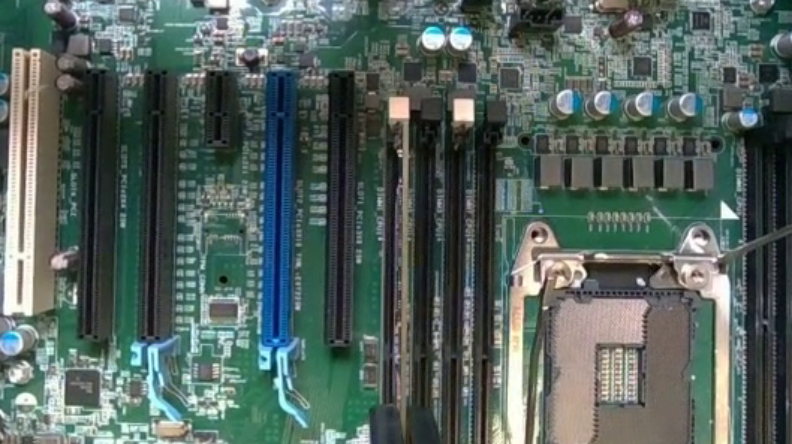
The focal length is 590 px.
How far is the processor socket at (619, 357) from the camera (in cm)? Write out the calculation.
Physical size ≈ 7.6 cm
Edges: (510, 356), (730, 360)
Apparent size = √((730 − 510)² + (360 − 356)²) = 220 px
Depth = focal length × physical size / apparent size = 590 × 7.6 / 220 = 20.4 cm
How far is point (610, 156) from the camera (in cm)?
19.8
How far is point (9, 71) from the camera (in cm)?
20.2
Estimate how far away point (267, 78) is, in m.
0.195
